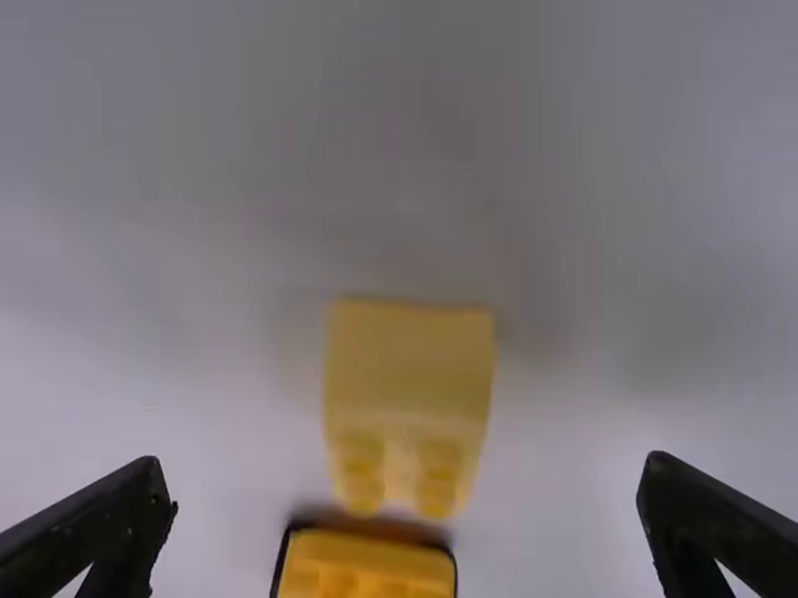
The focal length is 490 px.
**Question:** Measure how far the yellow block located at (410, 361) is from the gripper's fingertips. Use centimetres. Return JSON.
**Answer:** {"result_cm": 2.4}

